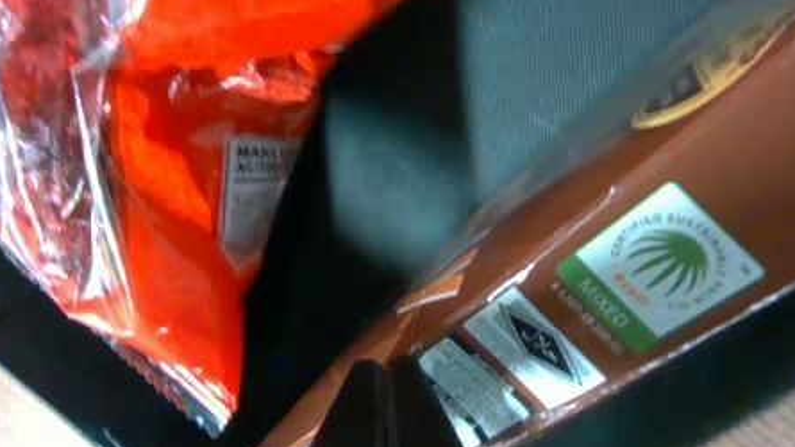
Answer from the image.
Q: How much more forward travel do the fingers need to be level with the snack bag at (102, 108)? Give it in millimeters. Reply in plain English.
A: Still 26 mm.
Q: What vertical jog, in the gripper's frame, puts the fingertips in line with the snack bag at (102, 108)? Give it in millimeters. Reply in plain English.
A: Shift 42 mm up.
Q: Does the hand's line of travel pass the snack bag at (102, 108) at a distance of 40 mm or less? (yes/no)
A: no
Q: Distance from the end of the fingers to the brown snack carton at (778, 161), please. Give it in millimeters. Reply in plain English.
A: 67 mm in a straight line.
